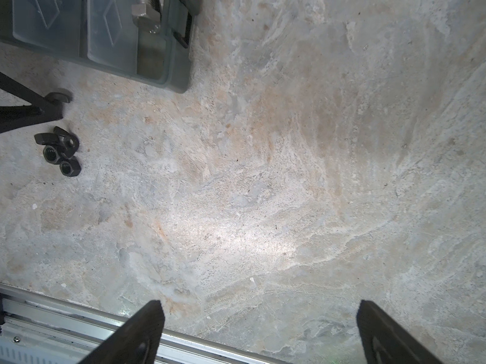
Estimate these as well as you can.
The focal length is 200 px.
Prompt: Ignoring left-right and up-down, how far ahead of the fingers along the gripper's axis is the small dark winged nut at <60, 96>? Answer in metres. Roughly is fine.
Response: 0.20

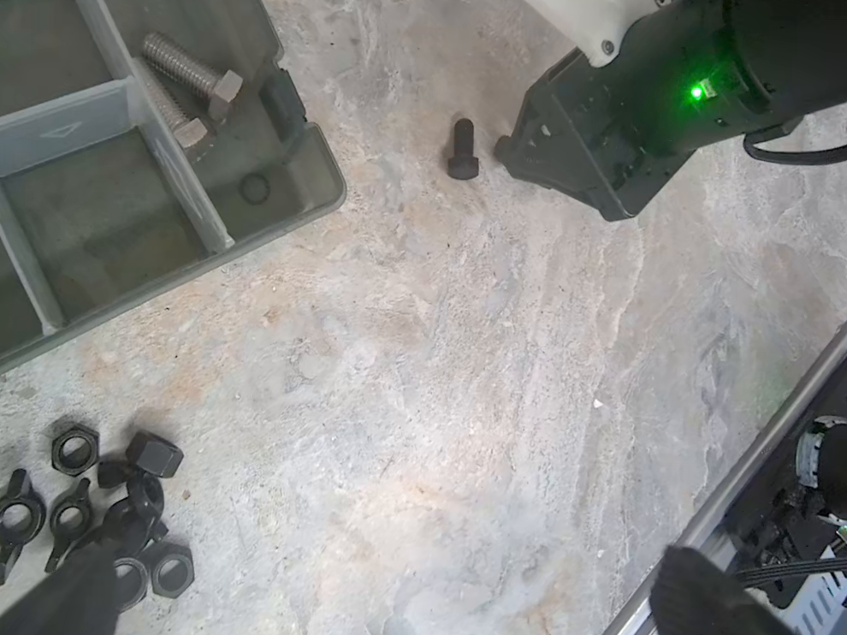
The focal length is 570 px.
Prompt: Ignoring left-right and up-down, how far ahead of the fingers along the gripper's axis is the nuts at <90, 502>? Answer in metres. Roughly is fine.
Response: 0.12

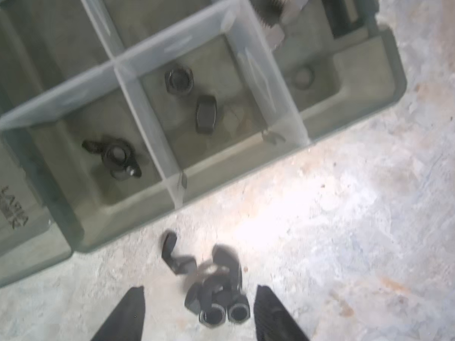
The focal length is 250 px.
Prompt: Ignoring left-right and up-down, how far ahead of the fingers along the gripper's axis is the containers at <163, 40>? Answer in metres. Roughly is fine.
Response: 0.06

